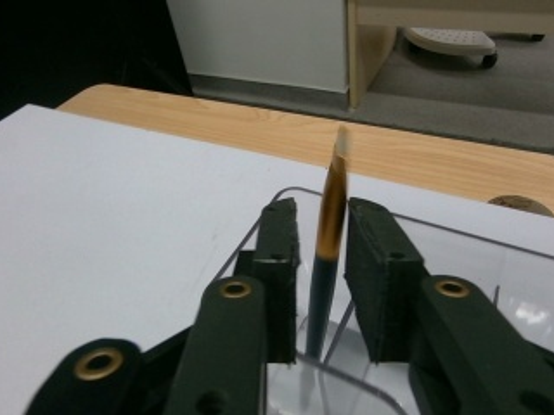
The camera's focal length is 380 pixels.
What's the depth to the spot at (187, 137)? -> 409 millimeters.
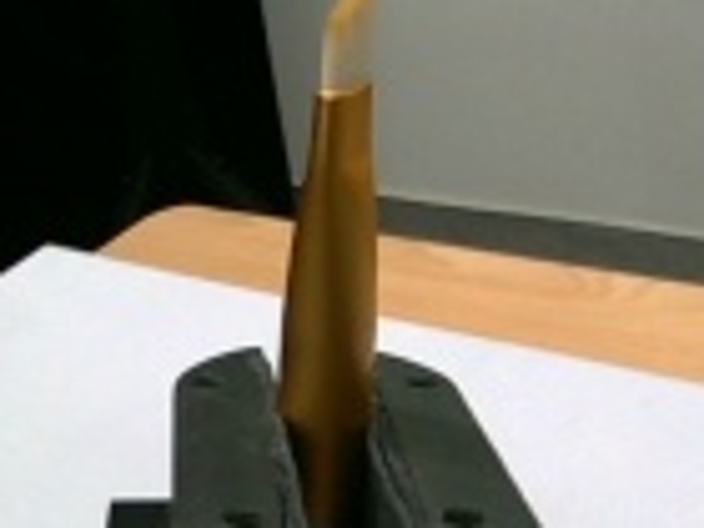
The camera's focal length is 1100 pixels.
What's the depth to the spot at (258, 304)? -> 521 millimeters.
